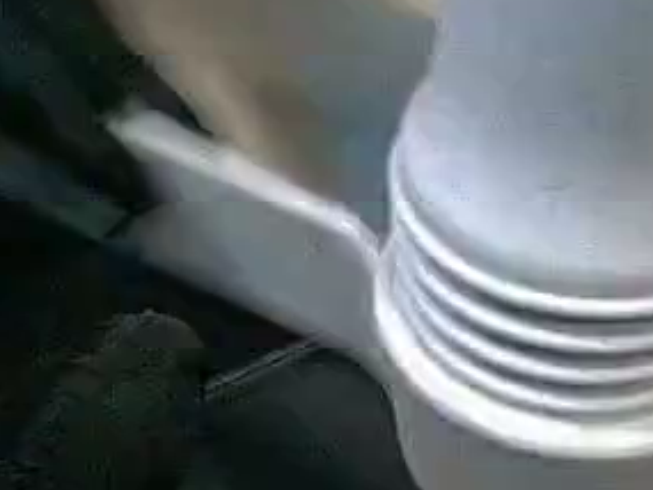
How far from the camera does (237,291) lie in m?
0.185

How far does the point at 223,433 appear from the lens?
165 mm

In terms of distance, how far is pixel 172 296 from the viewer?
0.632ft

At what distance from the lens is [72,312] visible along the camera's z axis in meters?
0.193

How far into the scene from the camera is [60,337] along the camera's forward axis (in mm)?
188

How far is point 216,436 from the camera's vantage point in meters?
0.165

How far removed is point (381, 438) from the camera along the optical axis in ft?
0.519

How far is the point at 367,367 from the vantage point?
16.9cm

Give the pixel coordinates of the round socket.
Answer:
(583,459)
